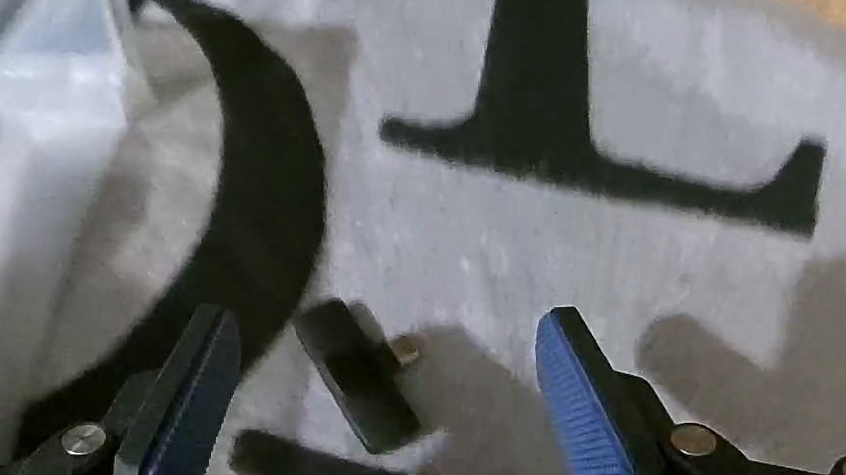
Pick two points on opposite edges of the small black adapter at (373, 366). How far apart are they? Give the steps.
Physical span ≈ 2.4 cm
Opposite edges: (331, 391), (413, 343)
Apparent span = √((413 − 331)² + (391 − 343)²) = 95 px
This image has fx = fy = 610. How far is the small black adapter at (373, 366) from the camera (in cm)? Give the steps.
Depth = focal length × physical span / apparent span = 610 × 2.4 / 95 = 15.4 cm
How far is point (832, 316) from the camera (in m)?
0.157
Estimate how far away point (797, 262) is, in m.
0.169
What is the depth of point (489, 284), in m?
0.167
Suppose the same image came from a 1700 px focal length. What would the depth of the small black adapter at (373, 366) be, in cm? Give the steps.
Depth = focal length × physical span / apparent span = 1700 × 2.4 / 95 = 42.9 cm
